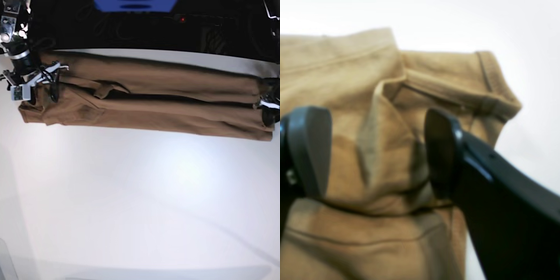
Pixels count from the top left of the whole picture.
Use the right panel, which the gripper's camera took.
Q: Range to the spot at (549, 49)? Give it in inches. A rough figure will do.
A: 7 inches.
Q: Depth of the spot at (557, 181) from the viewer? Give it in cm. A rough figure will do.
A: 14 centimetres.
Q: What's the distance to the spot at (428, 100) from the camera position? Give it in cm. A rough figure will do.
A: 12 centimetres.
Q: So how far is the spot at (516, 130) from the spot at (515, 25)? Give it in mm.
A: 80 millimetres.
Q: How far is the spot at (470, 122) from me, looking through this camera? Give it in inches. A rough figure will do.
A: 5 inches.
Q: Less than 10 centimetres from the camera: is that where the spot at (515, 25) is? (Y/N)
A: N.
